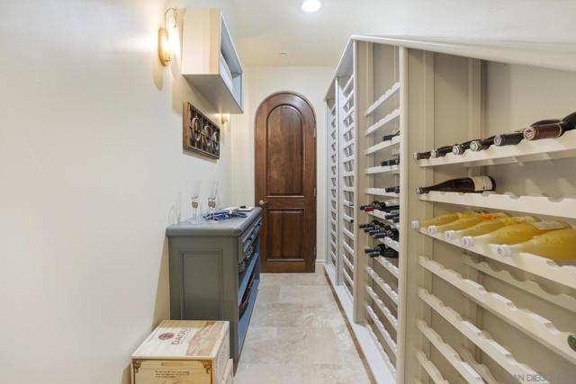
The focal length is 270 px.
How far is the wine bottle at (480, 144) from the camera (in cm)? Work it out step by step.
Edges: (469, 147), (493, 141)
Actual size ≈ 7.7 cm
Size in pixels = √((493 - 469)² + (147 - 141)²) = 25 px
Distance from the camera = focal length × actual size / size in pixels = 270 × 7.7 / 25 = 83.2 cm
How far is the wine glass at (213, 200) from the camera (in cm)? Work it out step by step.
Edges: (213, 180), (211, 219)
Actual size ≈ 30.7 cm
Size in pixels = √((213 - 211)² + (219 - 180)²) = 39 px
Distance from the camera = focal length × actual size / size in pixels = 270 × 30.7 / 39 = 212.5 cm
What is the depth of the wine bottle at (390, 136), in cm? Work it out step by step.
Edges: (382, 139), (400, 133)
Actual size ≈ 11.0 cm
Size in pixels = √((400 - 382)² + (139 - 133)²) = 19 px
Distance from the camera = focal length × actual size / size in pixels = 270 × 11.0 / 19 = 156.3 cm
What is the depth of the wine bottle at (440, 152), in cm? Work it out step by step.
Edges: (430, 153), (452, 149)
Actual size ≈ 8.7 cm
Size in pixels = √((452 - 430)² + (153 - 149)²) = 22 px
Distance from the camera = focal length × actual size / size in pixels = 270 × 8.7 / 22 = 106.8 cm
